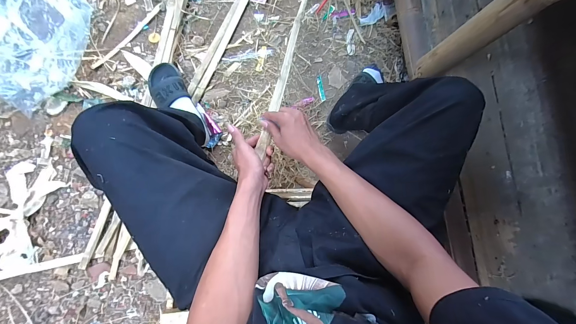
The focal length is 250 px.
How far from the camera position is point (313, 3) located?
0.895 m

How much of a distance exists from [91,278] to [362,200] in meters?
0.876

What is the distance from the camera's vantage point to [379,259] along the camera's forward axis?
353 mm

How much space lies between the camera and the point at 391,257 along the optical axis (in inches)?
13.11

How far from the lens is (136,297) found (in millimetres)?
790

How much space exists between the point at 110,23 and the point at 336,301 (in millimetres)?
1068

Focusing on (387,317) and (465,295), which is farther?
(387,317)

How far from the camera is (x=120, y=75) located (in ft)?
2.719

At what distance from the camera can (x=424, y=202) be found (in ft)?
1.237

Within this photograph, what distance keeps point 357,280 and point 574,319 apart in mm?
597

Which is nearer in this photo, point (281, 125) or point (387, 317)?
point (387, 317)

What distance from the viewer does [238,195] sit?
41.0 cm

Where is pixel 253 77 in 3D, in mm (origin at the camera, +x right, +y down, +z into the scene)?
(-118, -292, 868)

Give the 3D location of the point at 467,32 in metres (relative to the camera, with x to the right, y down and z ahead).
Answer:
(0.334, -0.241, 0.469)

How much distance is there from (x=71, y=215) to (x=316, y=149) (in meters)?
0.847

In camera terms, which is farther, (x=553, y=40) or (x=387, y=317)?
(x=553, y=40)

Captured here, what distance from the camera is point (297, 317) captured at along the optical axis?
295 millimetres

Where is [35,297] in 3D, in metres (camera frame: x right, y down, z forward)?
(-0.773, 0.413, 0.767)

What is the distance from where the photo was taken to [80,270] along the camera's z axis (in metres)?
0.772

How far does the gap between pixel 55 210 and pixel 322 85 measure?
0.952 metres

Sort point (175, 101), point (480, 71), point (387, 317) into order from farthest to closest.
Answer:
1. point (175, 101)
2. point (480, 71)
3. point (387, 317)

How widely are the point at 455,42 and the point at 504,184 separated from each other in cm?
35.1

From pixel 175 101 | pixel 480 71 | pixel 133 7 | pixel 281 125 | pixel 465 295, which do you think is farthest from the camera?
pixel 133 7
